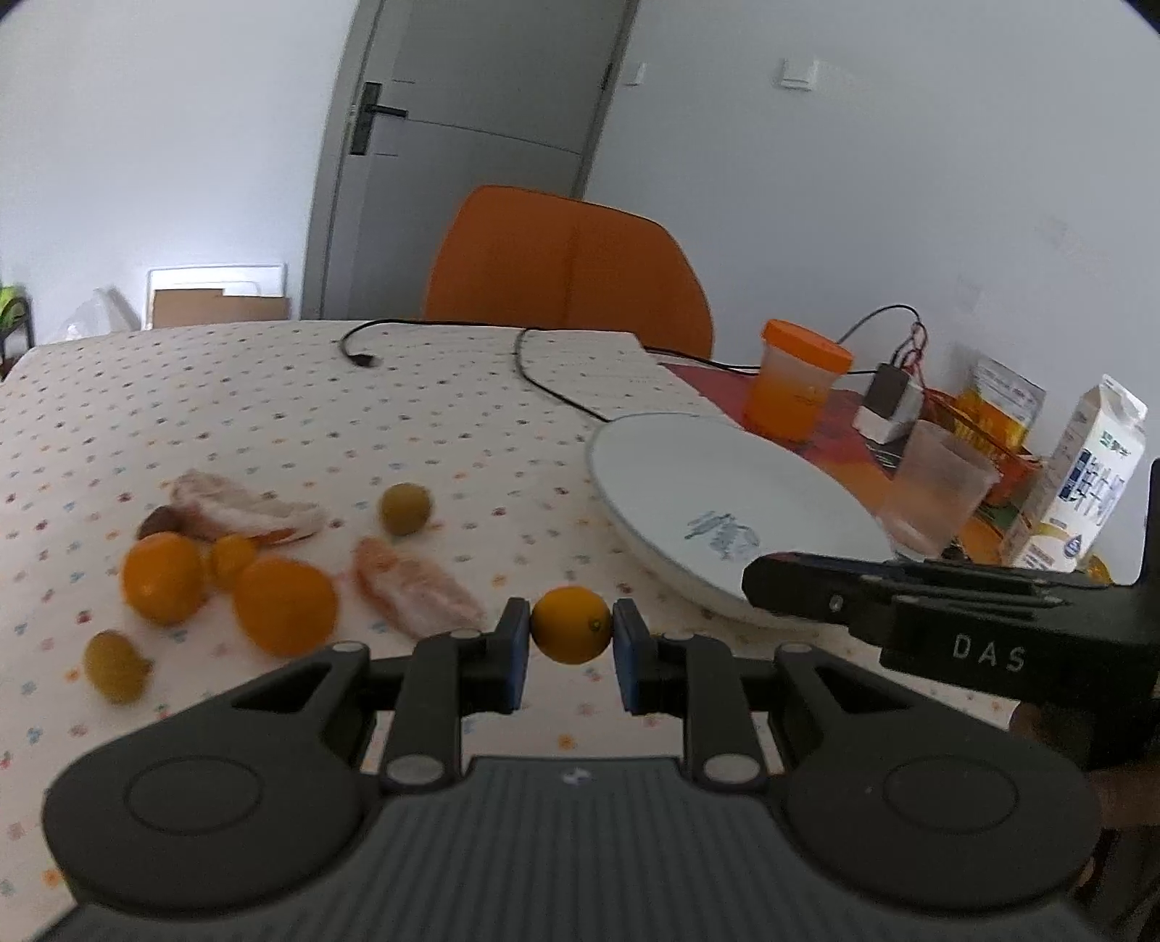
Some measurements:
(1) 40 mm wide hole, the yellow-green fruit at (404,508) pass or not
[A] Yes
[B] No
Solution: A
(2) Which has the larger distance to the camera, the orange cup or the yellow-green fruit at (404,508)?
[A] the orange cup
[B] the yellow-green fruit
Solution: A
